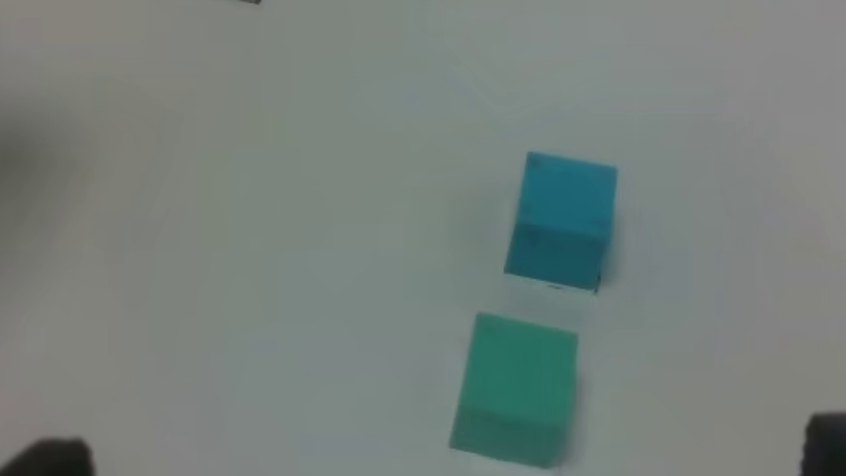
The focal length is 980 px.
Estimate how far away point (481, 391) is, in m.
0.348
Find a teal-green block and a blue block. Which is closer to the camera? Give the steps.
Teal-green block: at (517, 389), depth ~ 34.9 cm
Blue block: at (565, 220), depth ~ 39.6 cm
Comparison: 34.9 < 39.6
Closer to the camera: teal-green block
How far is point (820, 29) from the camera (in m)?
0.550
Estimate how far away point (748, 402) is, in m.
0.395
